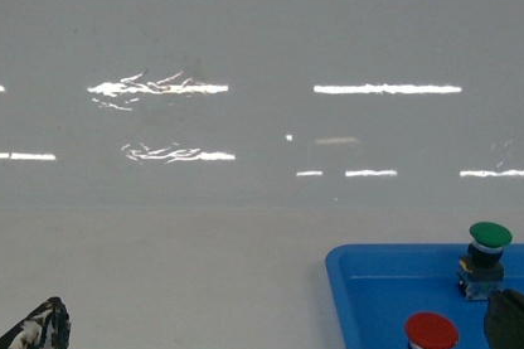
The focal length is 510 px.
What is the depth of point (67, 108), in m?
0.693
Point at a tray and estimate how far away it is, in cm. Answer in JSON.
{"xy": [382, 284], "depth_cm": 53.9}
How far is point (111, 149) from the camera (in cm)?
70.1
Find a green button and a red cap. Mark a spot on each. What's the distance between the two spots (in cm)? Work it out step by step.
Green button: pixel (488, 233), depth ~ 48.9 cm
Red cap: pixel (432, 331), depth ~ 37.4 cm
Offset in the image plane ~ 11.7 cm
Depth offset = 48.9 - 37.4 = 11.5 cm
Total distance = sqrt(offset in the image plane**2 + depth offset**2) = sqrt(11.7**2 + 11.5**2) = 16.4 cm
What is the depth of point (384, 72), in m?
0.681
